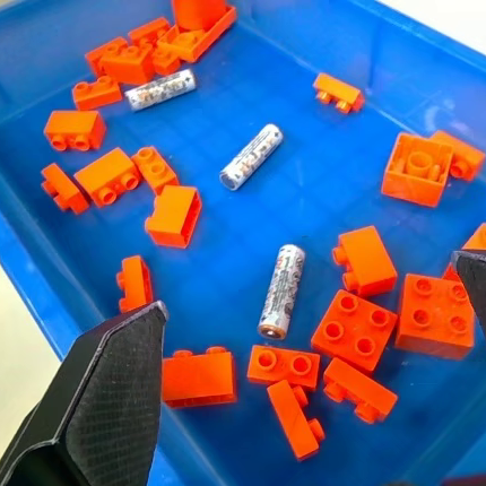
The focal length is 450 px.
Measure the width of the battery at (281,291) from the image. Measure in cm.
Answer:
1.3 centimeters
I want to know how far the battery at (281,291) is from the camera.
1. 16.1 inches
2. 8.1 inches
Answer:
2
